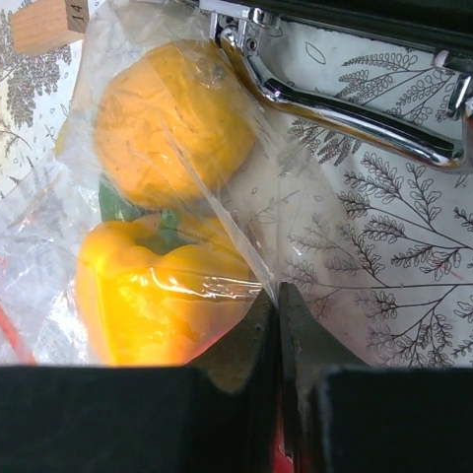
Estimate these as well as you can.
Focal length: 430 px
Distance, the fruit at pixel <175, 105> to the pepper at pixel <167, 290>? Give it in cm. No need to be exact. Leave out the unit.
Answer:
7
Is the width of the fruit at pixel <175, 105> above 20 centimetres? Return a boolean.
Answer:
False
